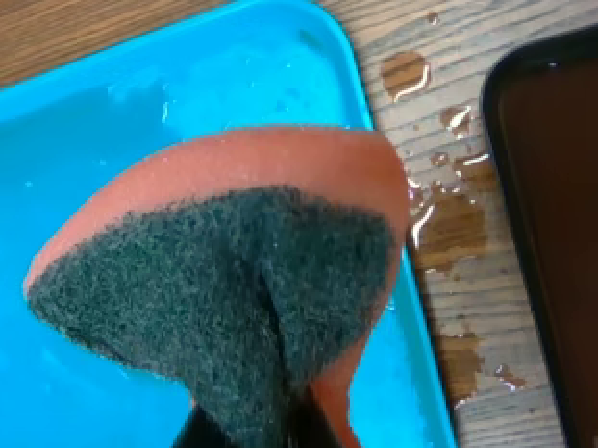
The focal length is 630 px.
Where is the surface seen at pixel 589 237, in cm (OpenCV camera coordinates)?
(13.7, 0.6, 30.5)

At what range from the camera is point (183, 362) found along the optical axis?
0.271 ft

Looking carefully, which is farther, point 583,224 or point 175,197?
point 583,224

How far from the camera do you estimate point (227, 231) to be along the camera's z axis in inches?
3.20

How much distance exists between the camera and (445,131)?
0.32m

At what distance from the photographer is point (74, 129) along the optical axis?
377 mm

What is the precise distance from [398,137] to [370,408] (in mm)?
145

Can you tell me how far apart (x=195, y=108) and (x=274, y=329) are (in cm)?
28.9

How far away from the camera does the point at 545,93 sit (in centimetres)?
30.3

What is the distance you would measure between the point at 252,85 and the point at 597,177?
0.589ft

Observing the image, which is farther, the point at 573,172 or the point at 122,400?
the point at 122,400

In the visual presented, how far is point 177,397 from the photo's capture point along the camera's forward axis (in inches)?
14.80

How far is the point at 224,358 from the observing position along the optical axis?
0.08m

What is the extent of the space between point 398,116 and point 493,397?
0.15 meters

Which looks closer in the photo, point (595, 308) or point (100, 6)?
point (595, 308)

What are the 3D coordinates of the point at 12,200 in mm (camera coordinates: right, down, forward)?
(-187, -15, 395)

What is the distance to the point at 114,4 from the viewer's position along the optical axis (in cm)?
36.4

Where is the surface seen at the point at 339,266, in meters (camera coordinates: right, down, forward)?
(0.005, 0.006, 0.086)

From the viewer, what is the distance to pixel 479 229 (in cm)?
32.1

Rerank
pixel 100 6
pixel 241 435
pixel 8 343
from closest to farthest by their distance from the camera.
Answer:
1. pixel 241 435
2. pixel 100 6
3. pixel 8 343

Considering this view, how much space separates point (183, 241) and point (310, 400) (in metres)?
0.03

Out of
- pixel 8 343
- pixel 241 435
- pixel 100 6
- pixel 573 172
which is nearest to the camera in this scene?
pixel 241 435
